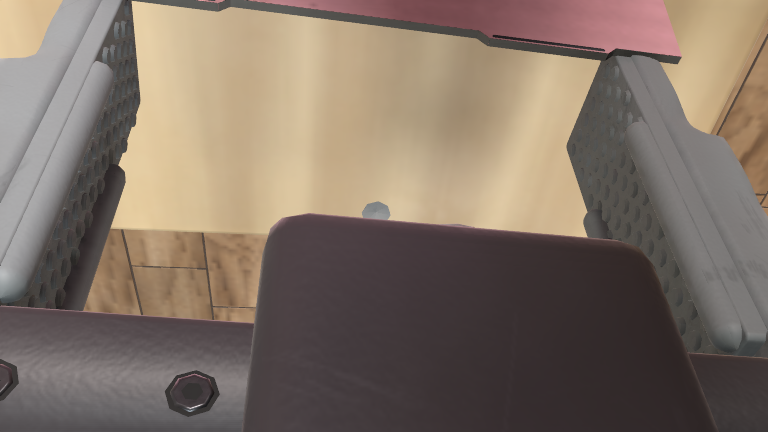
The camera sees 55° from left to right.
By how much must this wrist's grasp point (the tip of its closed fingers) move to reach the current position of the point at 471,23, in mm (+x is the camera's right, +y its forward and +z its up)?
(20, -11, 7)

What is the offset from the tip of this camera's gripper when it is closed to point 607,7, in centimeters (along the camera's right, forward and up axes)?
(5.0, 0.0, 1.4)

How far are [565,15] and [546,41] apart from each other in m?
0.011

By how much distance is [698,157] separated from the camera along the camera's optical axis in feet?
0.409

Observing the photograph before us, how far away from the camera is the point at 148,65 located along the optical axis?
27.1 centimetres

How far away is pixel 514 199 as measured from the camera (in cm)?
32.3

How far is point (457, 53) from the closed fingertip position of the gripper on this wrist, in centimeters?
12.2

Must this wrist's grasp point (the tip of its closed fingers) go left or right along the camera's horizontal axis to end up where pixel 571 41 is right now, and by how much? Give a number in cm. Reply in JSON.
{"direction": "right", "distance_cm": 4.0}

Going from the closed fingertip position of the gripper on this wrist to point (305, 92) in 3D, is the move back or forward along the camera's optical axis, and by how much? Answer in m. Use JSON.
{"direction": "forward", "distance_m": 0.126}

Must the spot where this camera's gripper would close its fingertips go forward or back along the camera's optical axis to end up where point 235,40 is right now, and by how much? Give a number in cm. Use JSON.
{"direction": "forward", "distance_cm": 10.9}

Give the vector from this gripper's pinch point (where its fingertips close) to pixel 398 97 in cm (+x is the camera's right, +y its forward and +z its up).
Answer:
(0.9, 12.8, 1.5)

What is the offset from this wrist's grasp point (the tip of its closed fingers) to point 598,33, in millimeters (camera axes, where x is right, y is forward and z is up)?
(46, -7, 7)

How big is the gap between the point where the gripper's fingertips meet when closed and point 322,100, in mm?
131

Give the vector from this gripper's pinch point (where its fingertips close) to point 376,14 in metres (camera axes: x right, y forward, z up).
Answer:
(0.002, -0.014, 0.008)

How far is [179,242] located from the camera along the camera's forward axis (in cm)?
152.1

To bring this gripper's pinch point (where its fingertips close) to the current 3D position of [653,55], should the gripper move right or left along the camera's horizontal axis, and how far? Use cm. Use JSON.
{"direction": "right", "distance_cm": 5.7}

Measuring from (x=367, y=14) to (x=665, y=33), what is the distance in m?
0.063

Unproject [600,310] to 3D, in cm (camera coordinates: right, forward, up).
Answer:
(1.6, 5.4, -0.7)

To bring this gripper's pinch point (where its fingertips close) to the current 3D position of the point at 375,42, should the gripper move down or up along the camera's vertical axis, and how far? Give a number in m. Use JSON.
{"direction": "up", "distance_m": 0.032}
